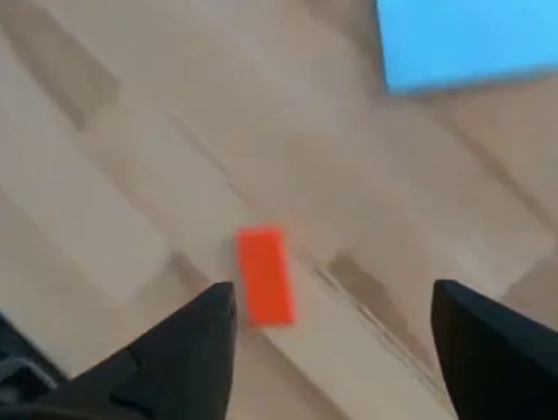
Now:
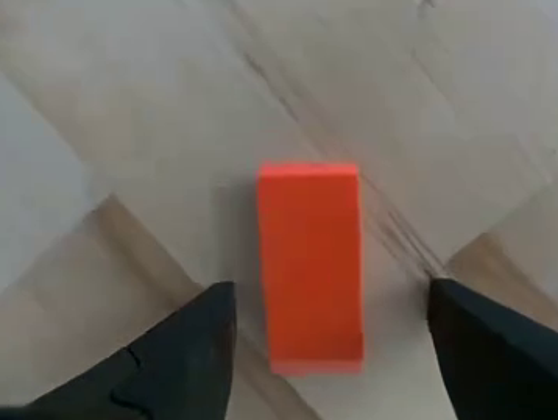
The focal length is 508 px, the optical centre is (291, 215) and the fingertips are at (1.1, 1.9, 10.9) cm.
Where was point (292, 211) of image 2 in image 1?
[252, 254]
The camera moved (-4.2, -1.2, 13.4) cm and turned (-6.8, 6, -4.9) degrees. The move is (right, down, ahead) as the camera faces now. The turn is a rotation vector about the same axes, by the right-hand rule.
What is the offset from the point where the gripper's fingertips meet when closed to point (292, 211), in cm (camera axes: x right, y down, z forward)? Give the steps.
Match in image 1: (252, 254)
Lens distortion: small
Without the rotation = (252, 254) rotated by (6.8, -6, 4.9) degrees = (197, 188)
Disparity in x = 197 - 292 = -95 px
Pixels from centre = 197 - 291 = -94 px
Depth = (focal length * move right - pixels from centre * move ahead) / disparity = (508 * (-4.2) - (-94) * 13.4) / (-95) = (-2133.6 - (-1259.6)) / (-95) = -874 / (-95) = 9.2 cm
Right of the camera = (x - centre x) * depth / focal length = (292 - 291) * 9.2 / 508 = 0.0 cm
Down from the camera = (y - centre y) * depth / focal length = (211 - 215) * 9.2 / 508 = -0.1 cm
From the fingertips = (right, down, depth) - fingertips = (0.0, -0.1, 9.2) - (1.1, 1.9, 10.9) = (-1.1, -2.0, -1.7) cm
If I closed now, would that point be between the fingertips? no
